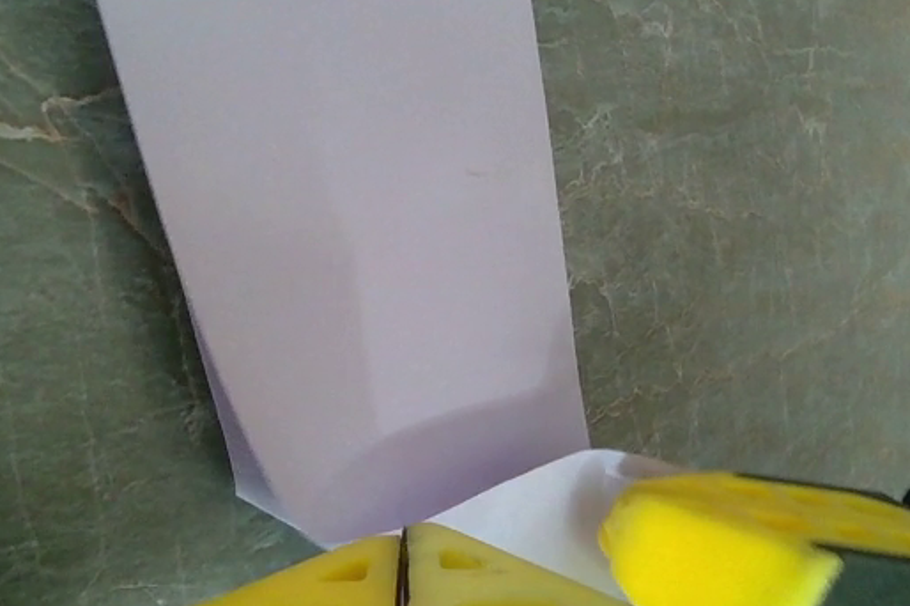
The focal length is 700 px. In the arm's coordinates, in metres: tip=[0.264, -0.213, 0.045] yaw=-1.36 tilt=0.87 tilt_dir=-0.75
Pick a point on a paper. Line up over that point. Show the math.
Paper: at (330, 71)
Going straight down, the gripper lands at: (267, 510)
Gap right in the picture ≈ 0.012 m
Gap up in the picture ≈ 0.077 m
Picture right, in the arm's axes = (cos(yaw), sin(yaw)) = (cos(-1.36), sin(-1.36)) = (0.209, -0.978)
Picture up, in the arm's axes = (-sin(yaw), cos(yaw)) = (0.978, 0.209)
Move = gap right × picture right + gap up × picture up = 0.012 × (0.209, -0.978) + 0.077 × (0.978, 0.209) = (0.078, 0.004) m
New position = tip + move = (0.264, -0.213) + (0.078, 0.004) = (0.342, -0.209) m
Distance to move = √(0.078² + 0.004²) = 0.078 m
Lined up already (within 0.02 m)? 0.078 ≥ 0.02, so no
